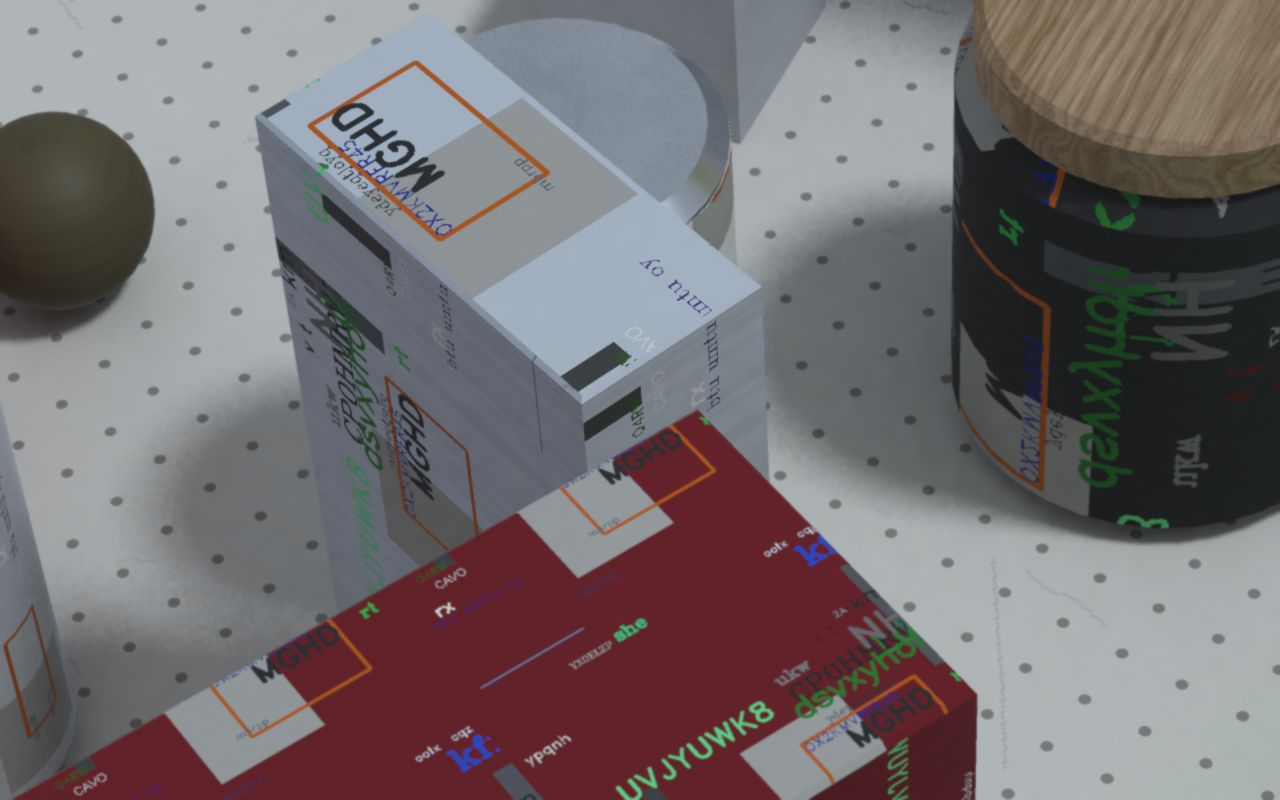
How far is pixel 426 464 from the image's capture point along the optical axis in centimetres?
69.5

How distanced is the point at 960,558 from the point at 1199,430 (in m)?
0.059

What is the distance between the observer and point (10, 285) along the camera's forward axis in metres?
0.875

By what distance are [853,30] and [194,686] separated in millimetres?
231

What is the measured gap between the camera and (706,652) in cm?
48.2

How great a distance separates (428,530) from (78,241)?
18.5 cm

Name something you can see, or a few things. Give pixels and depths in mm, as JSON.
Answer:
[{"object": "ball", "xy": [69, 210], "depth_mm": 865}]

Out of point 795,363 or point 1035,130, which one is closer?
point 1035,130

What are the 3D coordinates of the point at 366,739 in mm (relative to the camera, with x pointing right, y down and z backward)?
(-32, 39, -476)

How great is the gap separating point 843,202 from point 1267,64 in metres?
0.156

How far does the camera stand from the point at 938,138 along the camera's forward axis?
91.7 cm

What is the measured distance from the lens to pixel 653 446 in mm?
503

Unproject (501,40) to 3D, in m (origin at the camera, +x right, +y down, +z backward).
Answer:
(-0.026, -0.068, -0.768)

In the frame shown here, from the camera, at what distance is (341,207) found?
26.17 inches

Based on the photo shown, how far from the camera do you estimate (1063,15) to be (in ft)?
2.560

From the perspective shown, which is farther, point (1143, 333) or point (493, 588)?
point (1143, 333)

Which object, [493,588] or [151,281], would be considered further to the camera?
[151,281]

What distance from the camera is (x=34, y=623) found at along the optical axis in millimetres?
779
